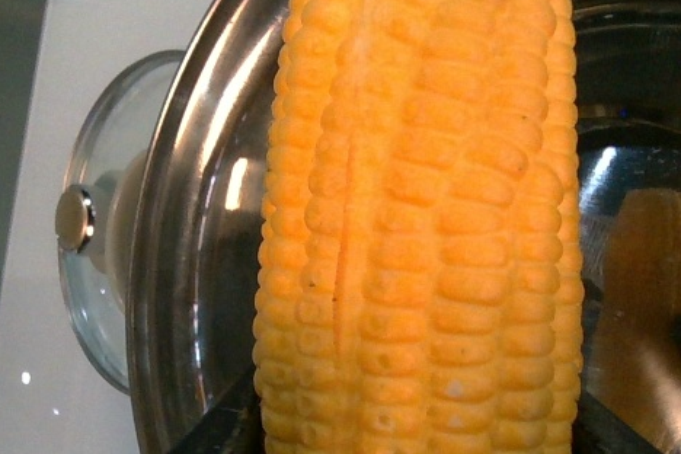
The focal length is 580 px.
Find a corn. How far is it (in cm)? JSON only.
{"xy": [421, 259], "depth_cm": 7.1}
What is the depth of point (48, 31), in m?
0.523
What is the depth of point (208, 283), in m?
0.196
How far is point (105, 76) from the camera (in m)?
0.466
